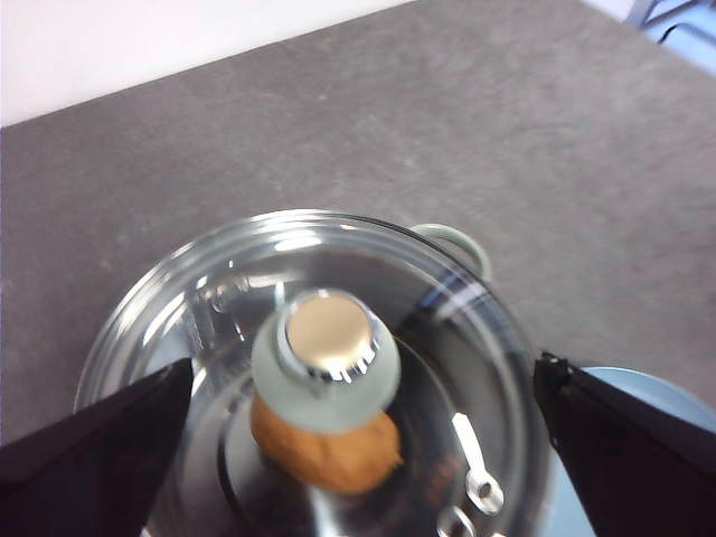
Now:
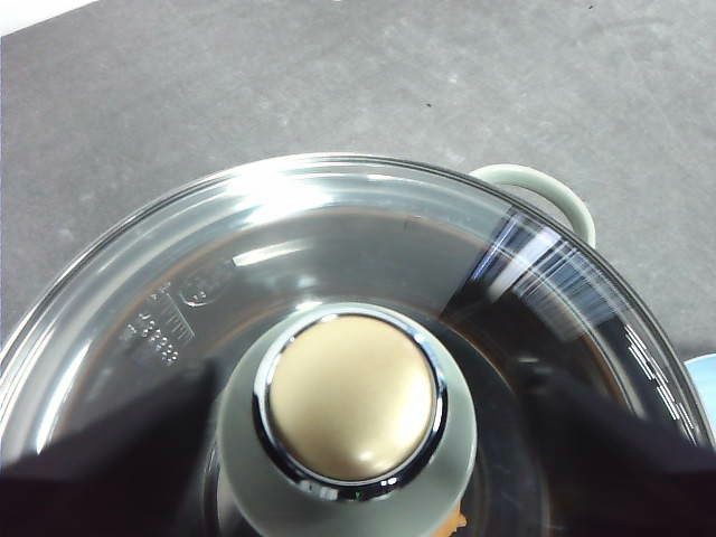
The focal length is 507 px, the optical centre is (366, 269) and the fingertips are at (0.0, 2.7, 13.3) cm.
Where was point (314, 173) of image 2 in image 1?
[306, 224]
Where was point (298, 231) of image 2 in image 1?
[294, 260]
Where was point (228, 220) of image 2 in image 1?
[249, 252]
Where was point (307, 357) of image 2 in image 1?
[305, 315]
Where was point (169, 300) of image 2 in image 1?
[205, 305]
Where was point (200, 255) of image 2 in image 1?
[228, 275]
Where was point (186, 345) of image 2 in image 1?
[210, 340]
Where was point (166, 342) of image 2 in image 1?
[198, 336]
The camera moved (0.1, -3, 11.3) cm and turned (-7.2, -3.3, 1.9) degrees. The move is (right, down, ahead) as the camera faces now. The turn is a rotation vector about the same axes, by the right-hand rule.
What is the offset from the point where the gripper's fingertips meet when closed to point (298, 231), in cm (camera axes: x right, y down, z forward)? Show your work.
Same point in image 1: (294, 260)
Lens distortion: small
Corrected for the turn = (294, 260) rotated by (7.2, 3.3, -1.9) degrees = (322, 198)
Shift in y = 198 - 231 = -33 px
Pixels from centre = 198 - 269 = -71 px
Depth = (focal length * move down - pixels from centre * move ahead) / shift = (507 * (-3) - (-71) * 11.3) / (-33) = (-1521 - (-802.3)) / (-33) = -718.7 / (-33) = 21.8 cm
Right of the camera = (x - centre x) * depth / focal length = (298 - 366) * 21.8 / 507 = -2.9 cm
Down from the camera = (y - centre y) * depth / focal length = (231 - 269) * 21.8 / 507 = -1.6 cm
Offset = (right, down, depth) - fingertips = (-2.9, -1.6, 21.8) - (0.0, 2.7, 13.3) = (-2.9, -4.3, 8.5) cm
If I closed now, would that point be between the fingertips? no
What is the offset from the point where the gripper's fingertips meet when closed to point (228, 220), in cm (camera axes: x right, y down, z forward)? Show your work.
Same point in image 1: (249, 252)
Lens distortion: small
Corrected for the turn = (249, 252) rotated by (7.2, 3.3, -1.9) degrees = (277, 192)
Shift in x = 277 - 228 = 49 px
Pixels from centre = 277 - 366 = -89 px
Depth = (focal length * move right - pixels from centre * move ahead) / shift = (507 * 0.1 - (-89) * 11.3) / 49 = (50.7 - (-1005.7)) / 49 = 1056.4 / 49 = 21.6 cm
Right of the camera = (x - centre x) * depth / focal length = (228 - 366) * 21.6 / 507 = -5.9 cm
Down from the camera = (y - centre y) * depth / focal length = (220 - 269) * 21.6 / 507 = -2.1 cm
Offset = (right, down, depth) - fingertips = (-5.9, -2.1, 21.6) - (0.0, 2.7, 13.3) = (-5.9, -4.8, 8.3) cm
If I closed now, would that point be between the fingertips? no
